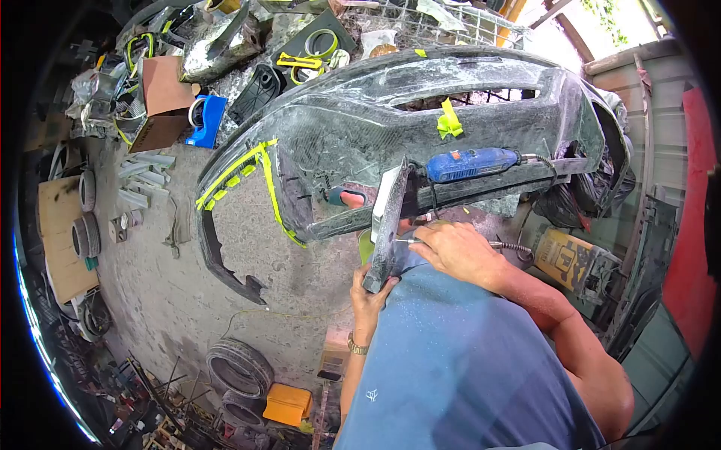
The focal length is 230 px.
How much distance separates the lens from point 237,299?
1607 mm

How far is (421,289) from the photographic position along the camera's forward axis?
35.4cm

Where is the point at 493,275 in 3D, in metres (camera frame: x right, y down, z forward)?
(0.166, 0.070, 0.276)

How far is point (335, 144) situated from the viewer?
0.411 meters

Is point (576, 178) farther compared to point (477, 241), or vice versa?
point (576, 178)

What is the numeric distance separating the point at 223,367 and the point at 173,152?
2180mm

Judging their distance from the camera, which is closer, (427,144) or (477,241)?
(477,241)

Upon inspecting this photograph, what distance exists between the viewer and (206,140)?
1.667 feet

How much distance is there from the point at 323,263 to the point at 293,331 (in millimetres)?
696

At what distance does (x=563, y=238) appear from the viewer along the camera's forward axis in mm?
1118

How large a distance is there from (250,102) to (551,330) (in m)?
0.859

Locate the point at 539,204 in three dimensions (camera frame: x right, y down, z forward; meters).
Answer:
(1.148, -0.131, 1.272)

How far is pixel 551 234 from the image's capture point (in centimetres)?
123.8

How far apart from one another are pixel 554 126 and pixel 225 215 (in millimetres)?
1814

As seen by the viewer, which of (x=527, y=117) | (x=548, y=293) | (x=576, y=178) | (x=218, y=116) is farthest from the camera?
(x=576, y=178)

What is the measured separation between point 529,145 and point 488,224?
107.5 centimetres

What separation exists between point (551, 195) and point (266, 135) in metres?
1.512

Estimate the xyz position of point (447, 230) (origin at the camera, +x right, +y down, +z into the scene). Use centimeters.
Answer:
(10.5, 1.0, 30.8)

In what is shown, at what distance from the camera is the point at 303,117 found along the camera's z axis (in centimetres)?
38.3

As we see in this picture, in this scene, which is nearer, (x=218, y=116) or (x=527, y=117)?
(x=527, y=117)

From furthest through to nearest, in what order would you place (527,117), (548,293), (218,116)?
1. (218,116)
2. (527,117)
3. (548,293)

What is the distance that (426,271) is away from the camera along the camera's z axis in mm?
391

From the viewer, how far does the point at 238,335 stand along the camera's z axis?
167.9 centimetres
